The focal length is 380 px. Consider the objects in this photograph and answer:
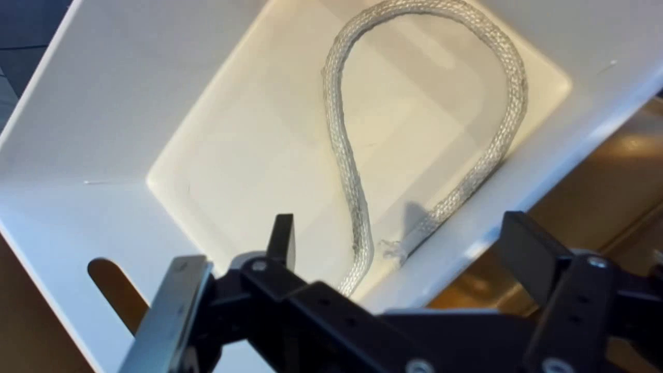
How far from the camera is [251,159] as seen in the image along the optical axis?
15.32 inches

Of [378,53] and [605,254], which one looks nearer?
[605,254]

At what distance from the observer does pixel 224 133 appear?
0.401m

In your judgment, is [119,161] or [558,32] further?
[119,161]

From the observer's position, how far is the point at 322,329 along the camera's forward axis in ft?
0.275

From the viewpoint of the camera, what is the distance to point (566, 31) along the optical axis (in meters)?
0.249

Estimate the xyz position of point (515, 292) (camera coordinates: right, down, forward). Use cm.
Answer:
(15.0, 8.6, 30.9)

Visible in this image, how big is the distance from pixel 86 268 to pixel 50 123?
4.86 inches

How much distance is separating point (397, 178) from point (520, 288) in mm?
134

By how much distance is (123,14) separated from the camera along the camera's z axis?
0.931 feet

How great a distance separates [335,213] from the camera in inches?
14.09

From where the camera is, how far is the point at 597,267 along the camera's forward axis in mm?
106

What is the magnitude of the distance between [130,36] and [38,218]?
174 millimetres

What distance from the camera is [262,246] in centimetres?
38.6

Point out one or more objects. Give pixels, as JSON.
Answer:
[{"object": "thick pale braided rope", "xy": [339, 125]}]

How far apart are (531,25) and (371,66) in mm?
128

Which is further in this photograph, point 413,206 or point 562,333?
point 413,206

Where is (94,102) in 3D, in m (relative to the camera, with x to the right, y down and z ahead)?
(-0.202, -0.072, 0.324)
